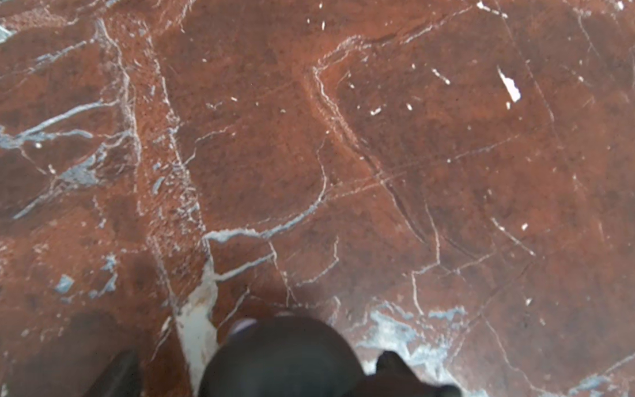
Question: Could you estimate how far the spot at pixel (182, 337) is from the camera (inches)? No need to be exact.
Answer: 4in.

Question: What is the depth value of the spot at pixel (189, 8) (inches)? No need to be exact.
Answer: 5in.

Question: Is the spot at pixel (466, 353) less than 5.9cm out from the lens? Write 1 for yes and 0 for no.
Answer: 0

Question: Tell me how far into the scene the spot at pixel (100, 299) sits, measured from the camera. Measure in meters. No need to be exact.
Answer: 0.11m.

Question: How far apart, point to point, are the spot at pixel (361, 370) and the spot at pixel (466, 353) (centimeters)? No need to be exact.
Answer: 7cm.

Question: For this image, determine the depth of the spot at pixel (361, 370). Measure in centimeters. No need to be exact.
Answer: 9cm.

